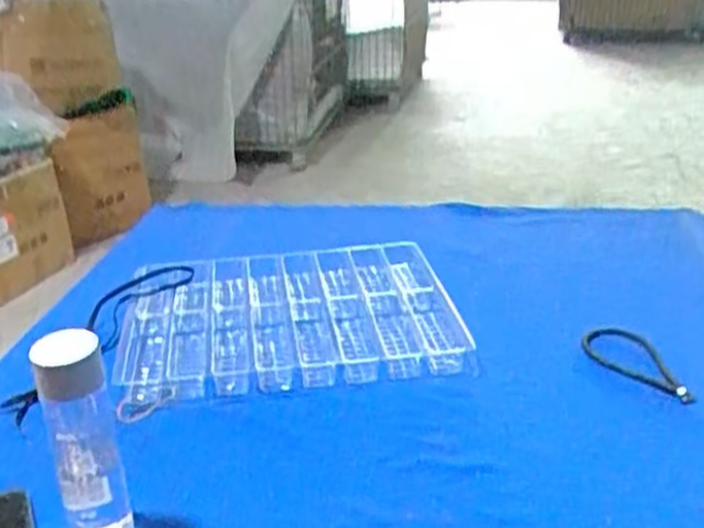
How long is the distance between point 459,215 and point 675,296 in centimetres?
38.6

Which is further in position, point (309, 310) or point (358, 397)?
point (309, 310)

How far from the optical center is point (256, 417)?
94.1 centimetres

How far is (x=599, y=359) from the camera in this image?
1009 mm

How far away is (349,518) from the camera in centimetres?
78.0

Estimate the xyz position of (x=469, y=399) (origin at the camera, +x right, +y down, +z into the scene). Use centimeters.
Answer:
(13.2, 15.3, 90.6)

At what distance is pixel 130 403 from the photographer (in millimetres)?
929

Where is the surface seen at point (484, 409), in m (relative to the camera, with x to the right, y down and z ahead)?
(0.147, 0.162, 0.893)

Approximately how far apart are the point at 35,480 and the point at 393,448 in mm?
408

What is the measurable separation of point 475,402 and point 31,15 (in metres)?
2.364

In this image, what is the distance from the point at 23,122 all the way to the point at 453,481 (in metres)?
2.187

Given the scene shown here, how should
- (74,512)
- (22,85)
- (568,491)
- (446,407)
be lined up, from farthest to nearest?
1. (22,85)
2. (446,407)
3. (568,491)
4. (74,512)

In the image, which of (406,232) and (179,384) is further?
(406,232)

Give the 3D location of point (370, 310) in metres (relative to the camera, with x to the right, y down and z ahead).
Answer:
(0.026, 0.066, 1.119)

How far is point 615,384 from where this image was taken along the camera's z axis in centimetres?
95.9

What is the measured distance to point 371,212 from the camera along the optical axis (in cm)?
151.6

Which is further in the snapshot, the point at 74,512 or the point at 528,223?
the point at 528,223

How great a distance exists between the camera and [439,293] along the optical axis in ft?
3.601

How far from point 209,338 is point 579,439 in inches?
19.32

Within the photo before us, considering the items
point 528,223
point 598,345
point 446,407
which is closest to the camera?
point 446,407

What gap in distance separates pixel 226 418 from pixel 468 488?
292 mm

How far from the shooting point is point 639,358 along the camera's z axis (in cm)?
99.1

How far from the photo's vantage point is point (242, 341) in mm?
1047
